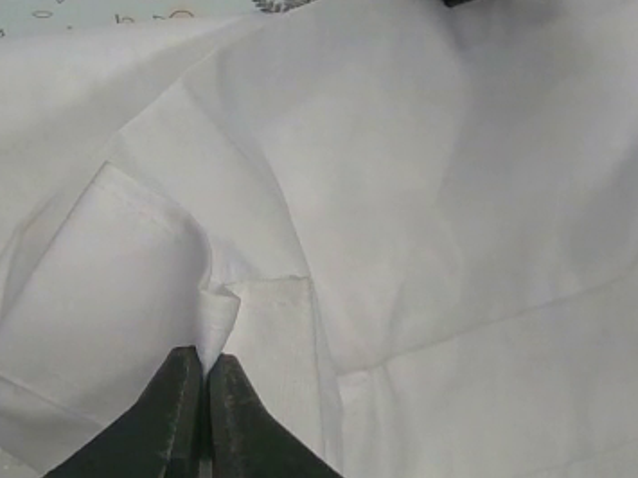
distance camera to the spot at pixel (254,354) ... 15 centimeters
sensor-to-spot at pixel (198,110) distance ... 30 centimeters
closer one (the spot at pixel (448,263), the spot at pixel (196,256)) ... The spot at pixel (196,256)
the spot at pixel (383,160) depth ... 33 centimeters
the spot at pixel (389,160) distance from viewpoint ... 33 centimeters
Euclidean the spot at pixel (186,374)–the spot at pixel (383,160) ... 22 centimeters
